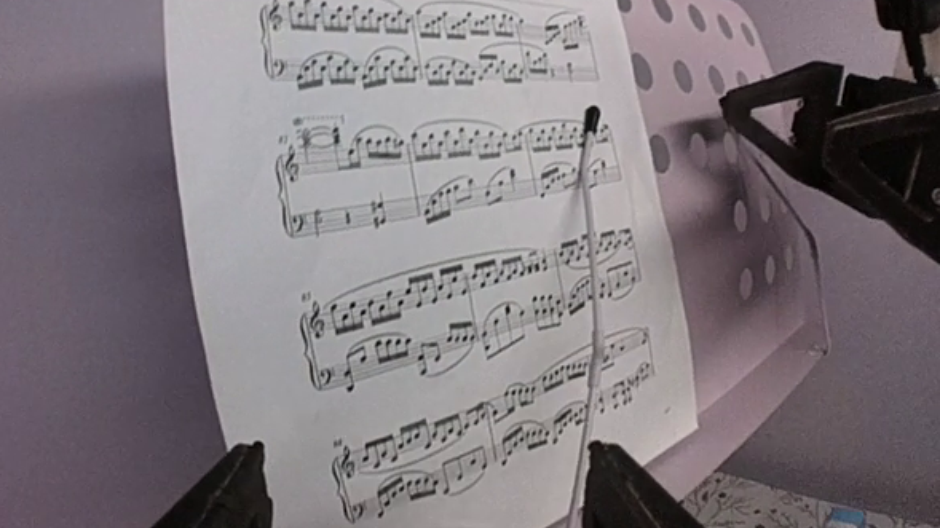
**Give the sideways, vertical and forward/back distances from the fingertips to the sheet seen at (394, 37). In millimeters, please. Leave out the unit. Positive means right and up and forward.**
-11, +60, +121

